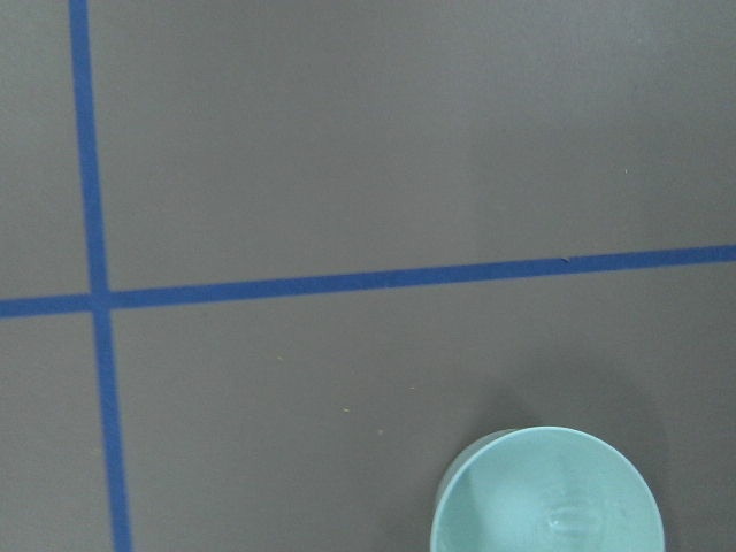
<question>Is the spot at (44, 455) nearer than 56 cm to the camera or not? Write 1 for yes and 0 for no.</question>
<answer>1</answer>
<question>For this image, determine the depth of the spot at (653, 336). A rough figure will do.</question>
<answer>Roughly 32 cm</answer>
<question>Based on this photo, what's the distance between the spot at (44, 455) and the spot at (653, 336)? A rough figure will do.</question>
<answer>Roughly 35 cm</answer>
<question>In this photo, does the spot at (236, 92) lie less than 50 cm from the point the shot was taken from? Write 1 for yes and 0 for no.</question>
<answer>1</answer>
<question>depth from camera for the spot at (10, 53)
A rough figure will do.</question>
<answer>Roughly 29 cm</answer>
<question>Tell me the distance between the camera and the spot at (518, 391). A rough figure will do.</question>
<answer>Roughly 31 cm</answer>
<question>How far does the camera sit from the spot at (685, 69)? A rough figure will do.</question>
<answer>Roughly 32 cm</answer>
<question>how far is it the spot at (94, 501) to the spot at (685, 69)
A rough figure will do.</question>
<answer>Roughly 42 cm</answer>
